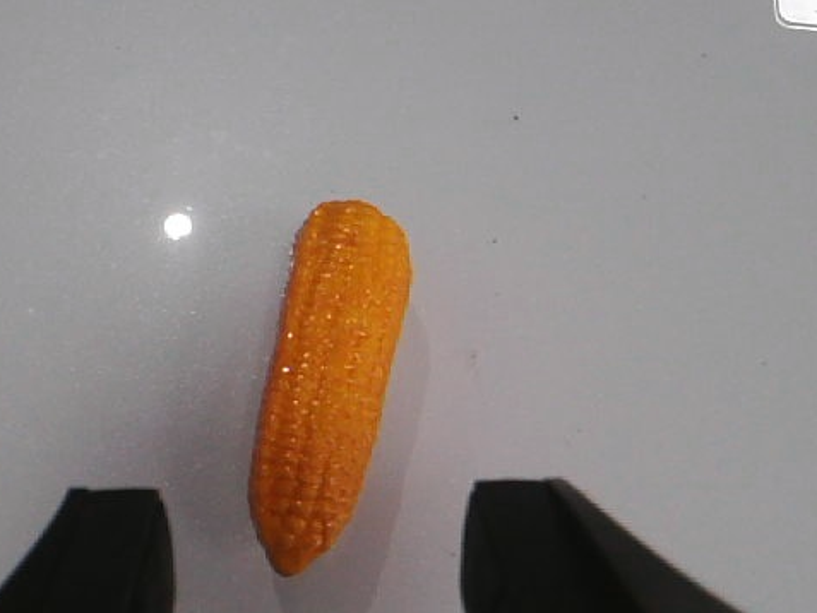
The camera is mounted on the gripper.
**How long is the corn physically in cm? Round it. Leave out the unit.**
13

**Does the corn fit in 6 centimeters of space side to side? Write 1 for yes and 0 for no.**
1

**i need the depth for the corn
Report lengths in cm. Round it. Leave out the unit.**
29

